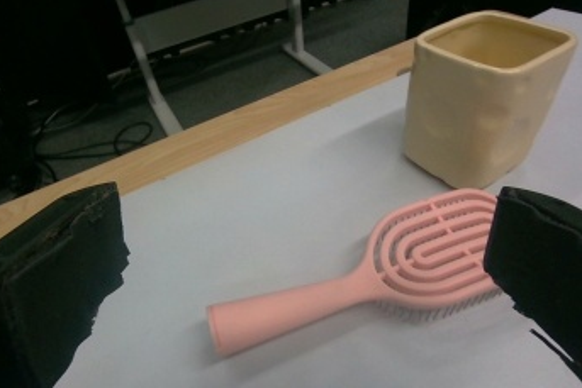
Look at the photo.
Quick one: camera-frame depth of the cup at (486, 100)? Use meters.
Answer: Around 0.241 meters.
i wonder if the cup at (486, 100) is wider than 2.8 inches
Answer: Yes.
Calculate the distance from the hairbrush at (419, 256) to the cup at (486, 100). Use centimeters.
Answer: Around 11.2 centimeters.
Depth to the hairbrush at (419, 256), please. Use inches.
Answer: Around 9.1 inches.
